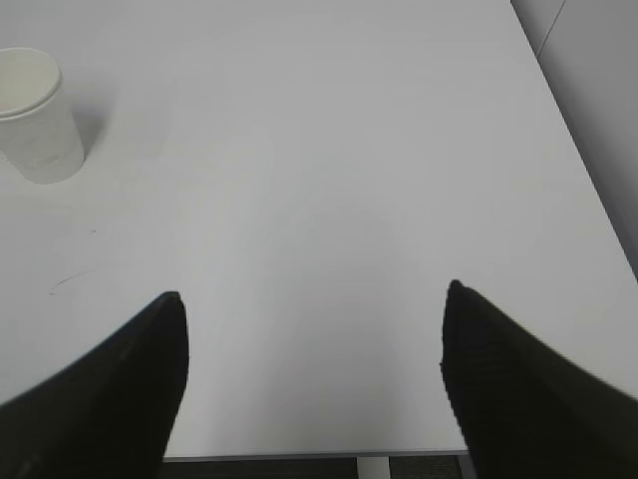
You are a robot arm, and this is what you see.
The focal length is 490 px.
Input: Q: distance between the spot at pixel <479, 177> and the cup @ <35, 114>? Answer in a sentence.
Output: The direct distance between the spot at pixel <479, 177> and the cup @ <35, 114> works out to 363 millimeters.
Input: Which of the spot at pixel <199, 46> or the spot at pixel <232, 392> is the shorter distance from the camera? Answer in a sentence.
Output: In the depth comparison of the spot at pixel <199, 46> and the spot at pixel <232, 392>, the closer one is the spot at pixel <232, 392>.
Input: What is the distance between the camera and the cup @ <35, 114>? Answer in a sentence.
Output: The z-distance from the camera to the cup @ <35, 114> is 353 millimeters.
Input: Report the depth value at the spot at pixel <220, 139>. Answer in a sentence.
Output: The spot at pixel <220, 139> sits 453 millimeters from the camera.
Input: How far does the camera sit from the spot at pixel <479, 177>? Answer in a sentence.
Output: Relative to the camera, the spot at pixel <479, 177> sits at a depth of 447 millimeters.
